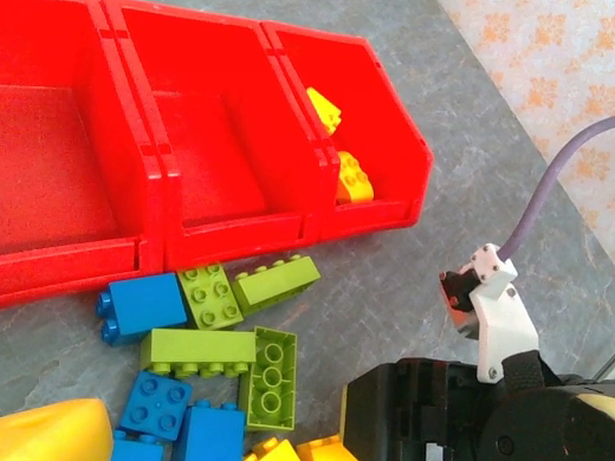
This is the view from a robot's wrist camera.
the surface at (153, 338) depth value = 264mm
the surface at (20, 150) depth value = 312mm
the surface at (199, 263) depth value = 302mm
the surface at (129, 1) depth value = 318mm
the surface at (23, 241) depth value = 285mm
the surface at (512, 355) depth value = 235mm
